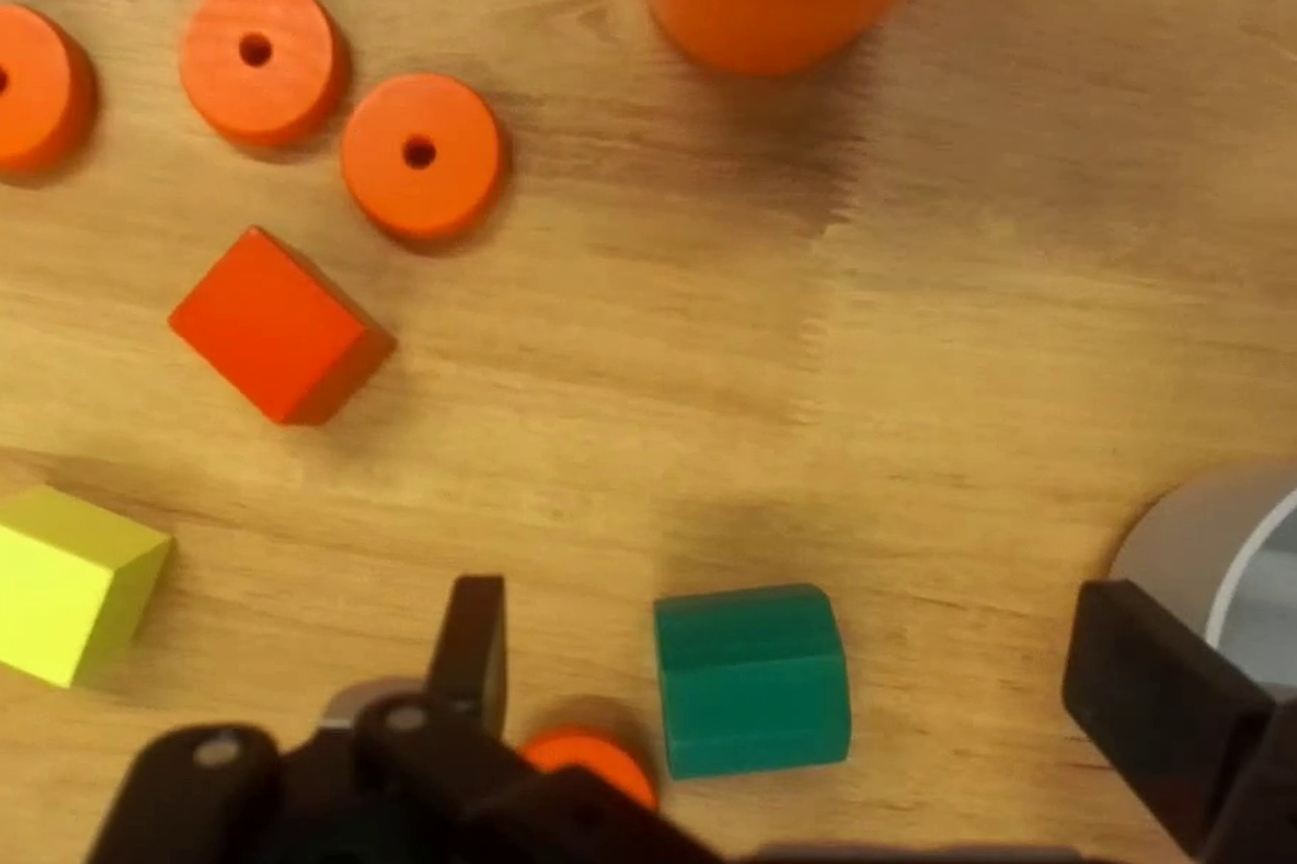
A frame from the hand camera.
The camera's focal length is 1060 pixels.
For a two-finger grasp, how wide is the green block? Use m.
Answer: roughly 0.038 metres
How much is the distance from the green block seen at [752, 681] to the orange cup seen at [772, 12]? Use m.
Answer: roughly 0.128 metres
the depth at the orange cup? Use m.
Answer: roughly 0.190 metres
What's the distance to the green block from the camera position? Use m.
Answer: roughly 0.216 metres
